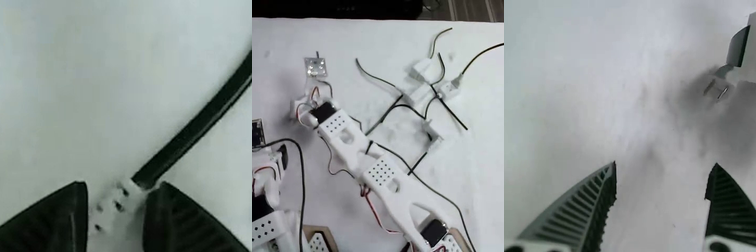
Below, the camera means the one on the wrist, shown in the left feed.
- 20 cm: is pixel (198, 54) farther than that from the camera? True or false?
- false
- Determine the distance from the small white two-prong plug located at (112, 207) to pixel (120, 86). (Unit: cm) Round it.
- Estimated: 4 cm.
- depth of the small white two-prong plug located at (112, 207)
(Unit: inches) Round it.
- I'd say 6 in.
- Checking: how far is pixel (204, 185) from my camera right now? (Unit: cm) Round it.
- I'd estimate 14 cm.
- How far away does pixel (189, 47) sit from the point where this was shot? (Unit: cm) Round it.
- Depth: 15 cm.
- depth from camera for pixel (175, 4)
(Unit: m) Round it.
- Depth: 0.16 m.
